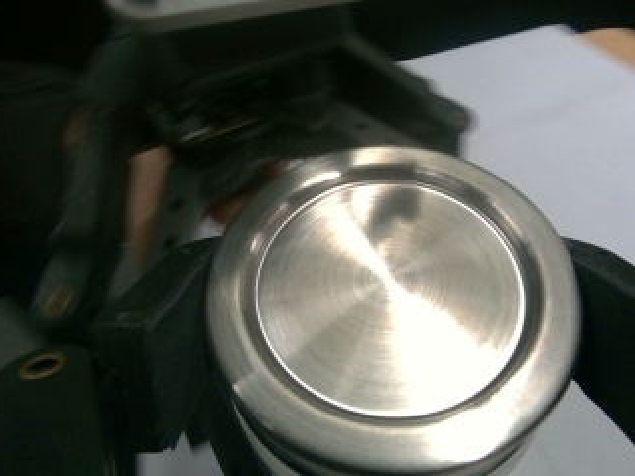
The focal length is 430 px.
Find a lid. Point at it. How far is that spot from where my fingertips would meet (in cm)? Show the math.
Where the fingertips would meet: at (378, 262), depth ~ 11.2 cm
Lid: at (393, 302), depth ~ 7.6 cm
Forward = object depth - fingertip depth = 7.6 - 11.2 = -3.6 cm
Right of the fingertips ~ 0.0 cm
Down from the fingertips ~ 0.5 cm
Total distance = sqrt(forward**2 + right**2 + down**2) = sqrt((-3.6)**2 + 0.0**2 + 0.5**2) = 3.6 cm
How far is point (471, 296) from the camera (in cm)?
7.7
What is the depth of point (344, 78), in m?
0.132
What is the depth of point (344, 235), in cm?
8.4
